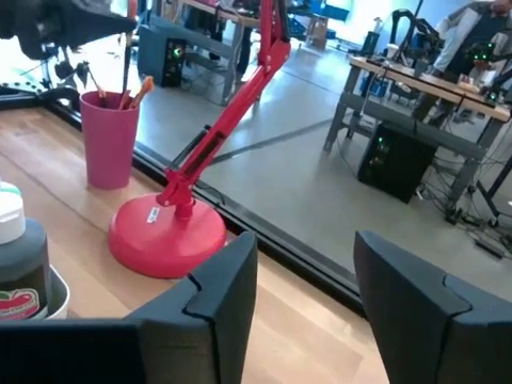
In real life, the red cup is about 14.0 centimetres long.
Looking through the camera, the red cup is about 46.0 centimetres away.
